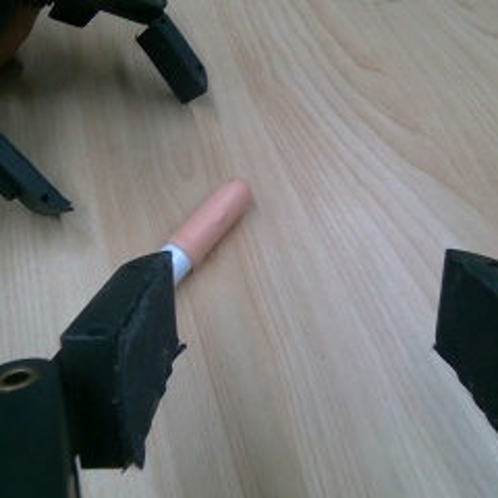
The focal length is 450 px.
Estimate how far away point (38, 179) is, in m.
0.177
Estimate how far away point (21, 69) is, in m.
0.249
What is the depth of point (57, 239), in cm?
19.6
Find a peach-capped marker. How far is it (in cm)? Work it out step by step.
Pixel: (223, 208)
Opposite edges: (192, 214), (218, 240)
Span in pixels = sqrt((218 - 192)^2 + (240 - 214)^2) = 37 px
Physical span: about 1.6 cm
Depth = focal length * physical span / span in pixels = 450 * 1.6 / 37 = 19.5 cm
